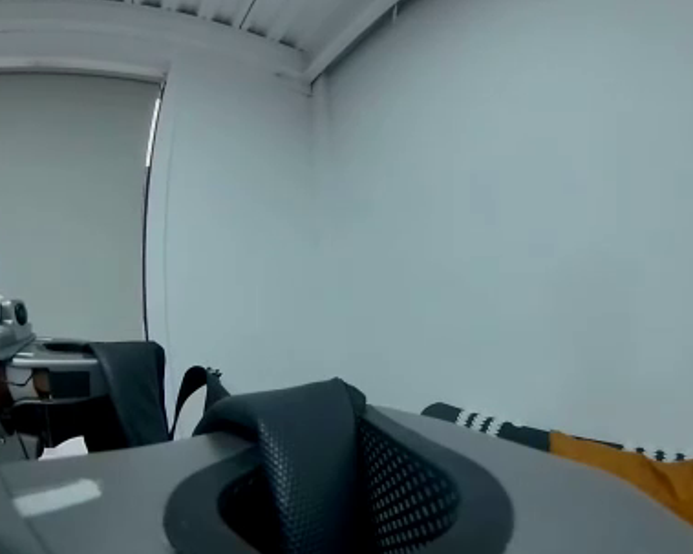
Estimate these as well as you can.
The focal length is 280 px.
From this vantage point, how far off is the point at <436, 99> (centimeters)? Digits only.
112.9

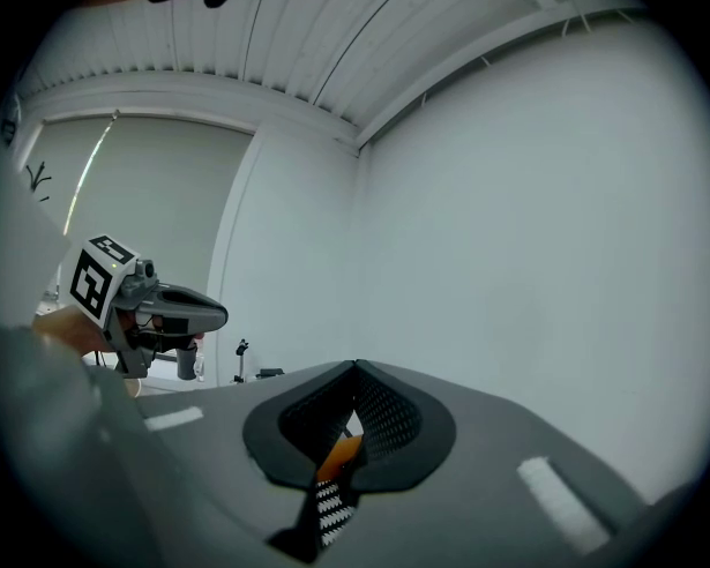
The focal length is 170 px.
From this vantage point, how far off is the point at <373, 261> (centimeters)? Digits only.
125.3

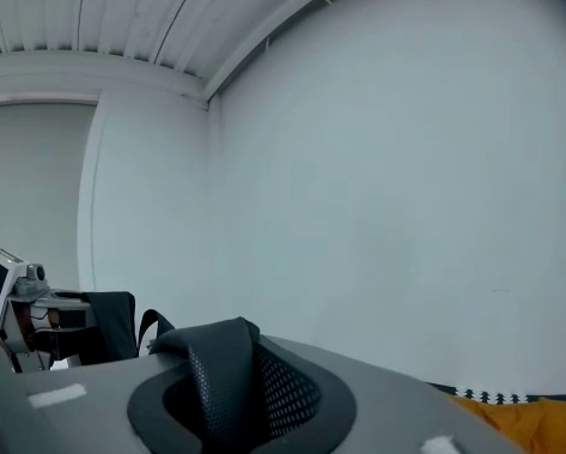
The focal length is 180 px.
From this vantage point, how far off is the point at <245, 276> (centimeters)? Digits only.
122.0

